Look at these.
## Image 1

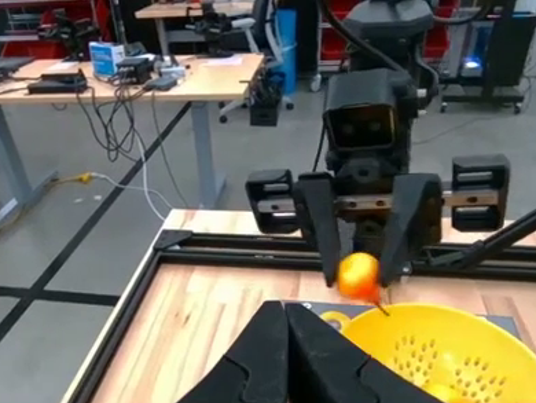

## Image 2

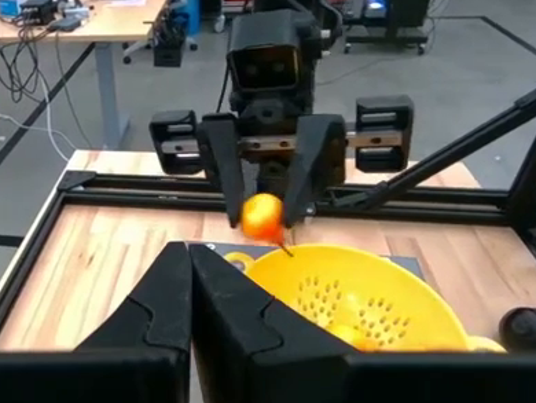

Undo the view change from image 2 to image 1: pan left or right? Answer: Right.
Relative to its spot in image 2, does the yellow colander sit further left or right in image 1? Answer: Right.
